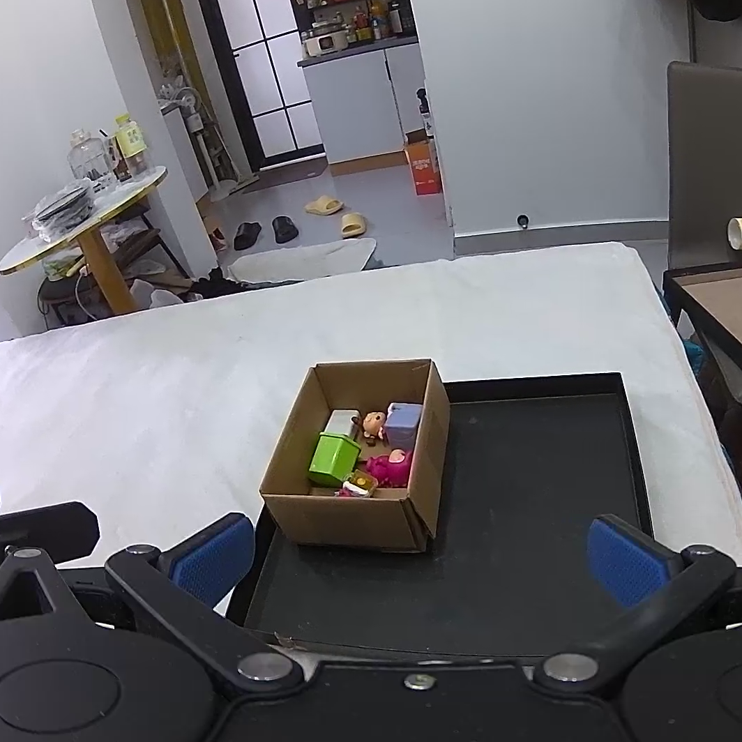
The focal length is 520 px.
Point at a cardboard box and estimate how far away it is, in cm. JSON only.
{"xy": [395, 519], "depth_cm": 47.6}
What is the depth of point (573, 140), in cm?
166.8
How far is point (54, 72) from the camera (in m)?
1.41
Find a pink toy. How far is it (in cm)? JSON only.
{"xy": [390, 468], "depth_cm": 58.2}
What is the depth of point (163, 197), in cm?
187.4
